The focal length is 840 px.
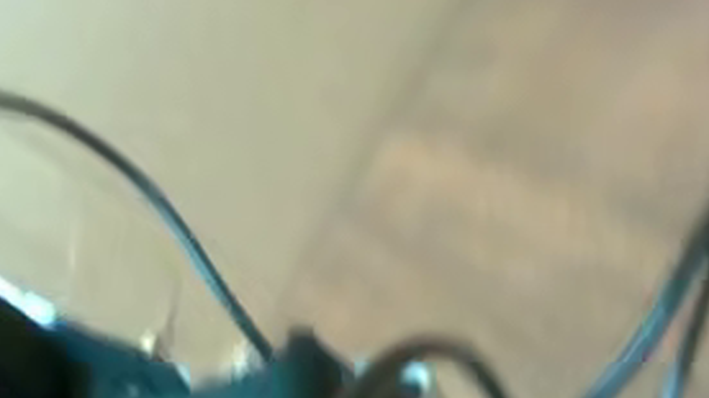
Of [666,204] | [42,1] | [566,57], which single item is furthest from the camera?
[42,1]

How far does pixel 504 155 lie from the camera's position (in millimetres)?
758

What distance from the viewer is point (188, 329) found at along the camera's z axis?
969mm

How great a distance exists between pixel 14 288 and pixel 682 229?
0.678 m

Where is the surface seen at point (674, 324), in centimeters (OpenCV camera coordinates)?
(19.4, 7.7, 51.6)

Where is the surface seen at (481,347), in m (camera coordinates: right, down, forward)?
(0.098, 0.116, 0.650)

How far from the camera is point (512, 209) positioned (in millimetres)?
707

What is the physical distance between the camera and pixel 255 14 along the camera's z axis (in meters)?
0.914

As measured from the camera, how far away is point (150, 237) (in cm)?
92.7

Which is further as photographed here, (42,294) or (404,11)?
(404,11)

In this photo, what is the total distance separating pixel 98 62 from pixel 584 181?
50.8cm

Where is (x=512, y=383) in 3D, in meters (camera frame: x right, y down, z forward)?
(0.113, 0.133, 0.601)

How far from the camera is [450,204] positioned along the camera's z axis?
0.789m

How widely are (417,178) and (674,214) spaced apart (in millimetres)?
335

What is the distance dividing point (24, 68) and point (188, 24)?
17.6 centimetres

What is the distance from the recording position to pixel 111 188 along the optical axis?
89.9 centimetres

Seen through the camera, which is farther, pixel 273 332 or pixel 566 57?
pixel 273 332

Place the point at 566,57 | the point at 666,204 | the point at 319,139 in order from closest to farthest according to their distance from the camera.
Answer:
the point at 666,204
the point at 566,57
the point at 319,139

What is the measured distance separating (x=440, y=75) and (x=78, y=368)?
30.01 inches

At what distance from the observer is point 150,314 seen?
0.949 m

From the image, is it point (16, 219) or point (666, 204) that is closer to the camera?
point (666, 204)

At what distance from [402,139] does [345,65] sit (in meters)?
0.112

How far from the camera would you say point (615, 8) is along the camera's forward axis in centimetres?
74.1
